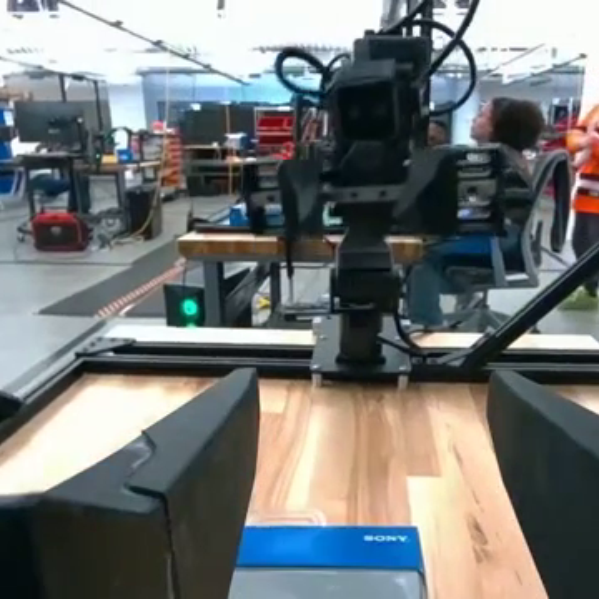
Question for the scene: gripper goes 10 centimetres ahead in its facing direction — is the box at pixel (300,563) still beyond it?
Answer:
Yes
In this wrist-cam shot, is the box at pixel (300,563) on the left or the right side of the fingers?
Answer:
left
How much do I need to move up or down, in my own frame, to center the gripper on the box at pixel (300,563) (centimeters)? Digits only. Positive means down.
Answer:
19.0
